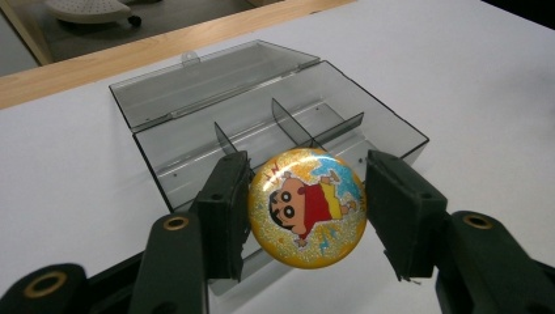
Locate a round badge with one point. <308, 207>
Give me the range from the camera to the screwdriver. I don't see the screwdriver anywhere in the frame.
